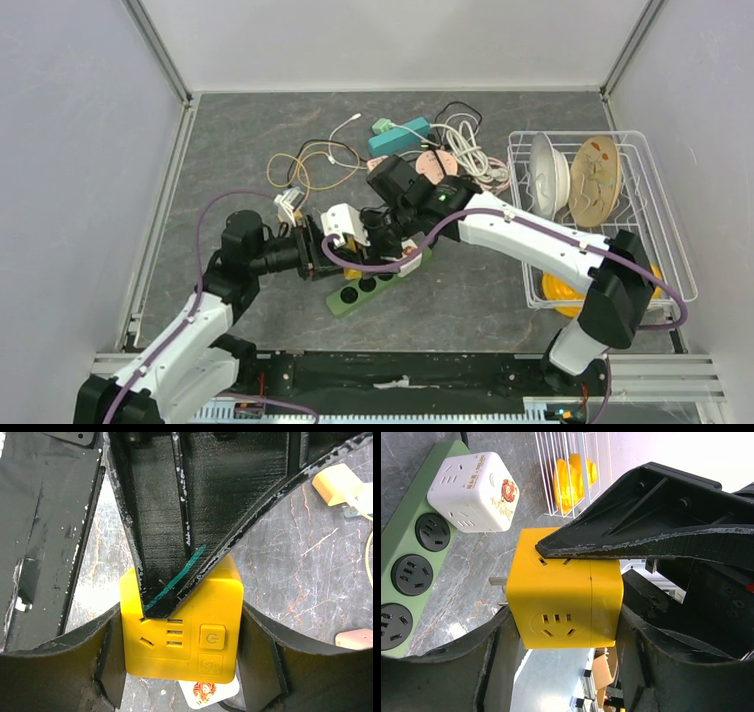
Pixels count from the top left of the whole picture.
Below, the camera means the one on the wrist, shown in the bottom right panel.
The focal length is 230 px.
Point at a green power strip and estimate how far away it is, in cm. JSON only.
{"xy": [408, 557], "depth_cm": 19.1}
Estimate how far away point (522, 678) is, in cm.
42.4
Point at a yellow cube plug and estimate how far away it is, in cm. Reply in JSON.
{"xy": [561, 578], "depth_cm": 11.6}
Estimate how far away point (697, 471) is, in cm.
67.1
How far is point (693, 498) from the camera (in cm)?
11.9
